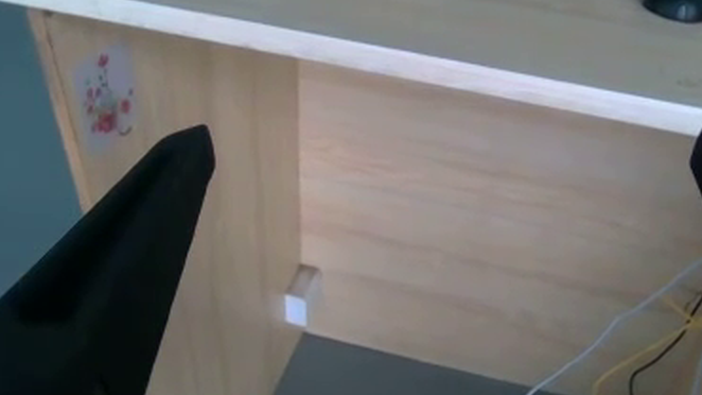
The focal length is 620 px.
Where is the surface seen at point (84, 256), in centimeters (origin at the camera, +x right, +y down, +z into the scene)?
(-3.9, 0.9, 9.6)

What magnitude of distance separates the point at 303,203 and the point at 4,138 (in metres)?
1.17

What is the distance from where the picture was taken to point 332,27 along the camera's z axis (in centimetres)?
38.1

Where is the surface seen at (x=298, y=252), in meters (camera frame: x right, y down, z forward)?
(-0.093, 0.100, 1.154)

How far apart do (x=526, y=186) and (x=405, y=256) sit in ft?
0.88

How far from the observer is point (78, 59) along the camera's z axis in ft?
1.71

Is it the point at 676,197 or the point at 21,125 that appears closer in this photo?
the point at 676,197

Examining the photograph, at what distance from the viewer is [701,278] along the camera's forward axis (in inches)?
35.93

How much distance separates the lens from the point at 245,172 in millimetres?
841

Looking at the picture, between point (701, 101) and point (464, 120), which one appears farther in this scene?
point (464, 120)

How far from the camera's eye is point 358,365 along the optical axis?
48.71 inches

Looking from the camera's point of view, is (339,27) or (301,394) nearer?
(339,27)

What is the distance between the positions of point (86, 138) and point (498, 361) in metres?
0.90

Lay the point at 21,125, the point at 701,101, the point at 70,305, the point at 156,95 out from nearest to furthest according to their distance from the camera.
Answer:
the point at 70,305 → the point at 701,101 → the point at 156,95 → the point at 21,125

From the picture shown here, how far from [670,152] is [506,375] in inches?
23.32

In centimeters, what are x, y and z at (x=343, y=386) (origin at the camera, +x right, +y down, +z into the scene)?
(-0.9, 36.5, 121.1)

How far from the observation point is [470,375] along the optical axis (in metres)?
1.20

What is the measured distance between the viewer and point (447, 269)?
3.548 ft

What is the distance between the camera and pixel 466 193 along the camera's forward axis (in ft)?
3.18

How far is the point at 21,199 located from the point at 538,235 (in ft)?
4.46

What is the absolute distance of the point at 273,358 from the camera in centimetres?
116.9

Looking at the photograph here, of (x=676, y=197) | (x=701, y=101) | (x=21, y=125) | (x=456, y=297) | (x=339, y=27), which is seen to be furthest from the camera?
(x=21, y=125)

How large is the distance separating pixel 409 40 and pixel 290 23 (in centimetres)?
7.5
